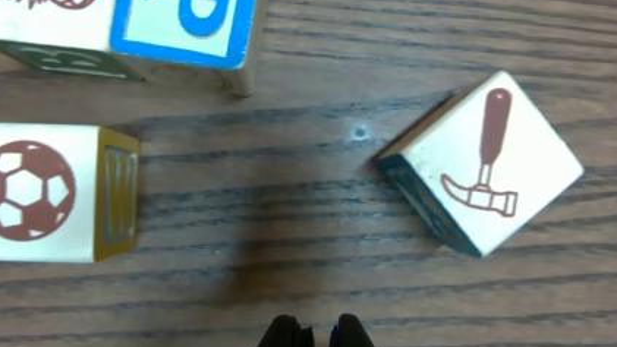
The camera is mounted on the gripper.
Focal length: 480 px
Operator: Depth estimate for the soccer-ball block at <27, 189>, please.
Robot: About 9.9 cm from the camera.
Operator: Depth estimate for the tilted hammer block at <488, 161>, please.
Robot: About 10.4 cm from the camera.
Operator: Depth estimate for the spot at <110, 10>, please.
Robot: About 10.2 cm from the camera.
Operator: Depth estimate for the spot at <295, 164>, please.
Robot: About 13.2 cm from the camera.
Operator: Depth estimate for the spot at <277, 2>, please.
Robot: About 13.4 cm from the camera.
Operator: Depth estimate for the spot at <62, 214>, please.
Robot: About 10.0 cm from the camera.
